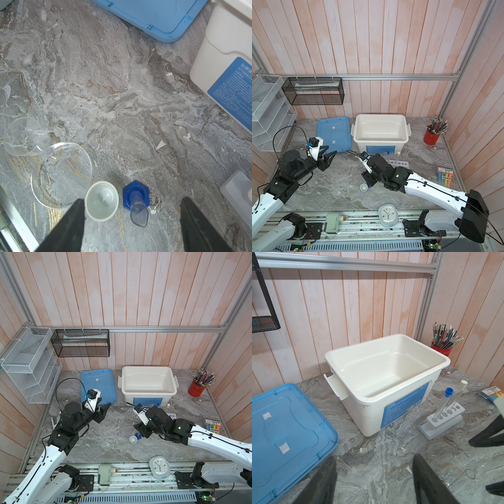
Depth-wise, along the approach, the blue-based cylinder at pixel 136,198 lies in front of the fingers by 9 cm.
